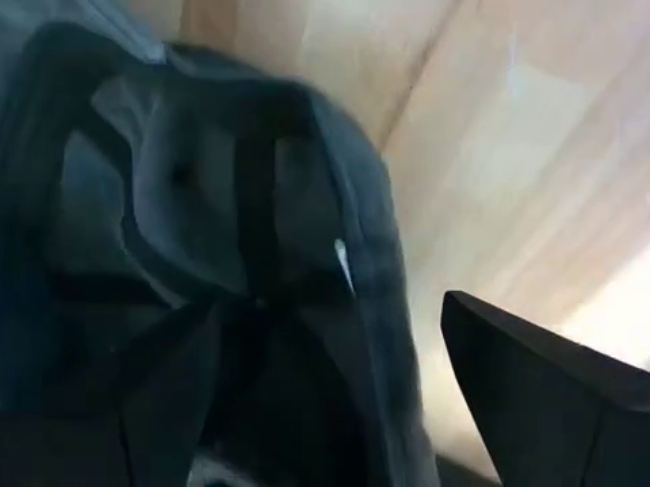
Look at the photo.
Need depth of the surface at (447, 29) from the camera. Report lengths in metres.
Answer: The depth is 0.14 metres.
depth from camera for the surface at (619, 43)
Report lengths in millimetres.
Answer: Maybe 131 millimetres.
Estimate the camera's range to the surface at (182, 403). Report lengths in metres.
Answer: 0.08 metres or so.
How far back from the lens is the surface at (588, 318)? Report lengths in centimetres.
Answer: Somewhere near 18 centimetres.
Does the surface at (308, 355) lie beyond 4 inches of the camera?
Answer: yes
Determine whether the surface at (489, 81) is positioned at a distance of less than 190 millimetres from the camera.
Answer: yes
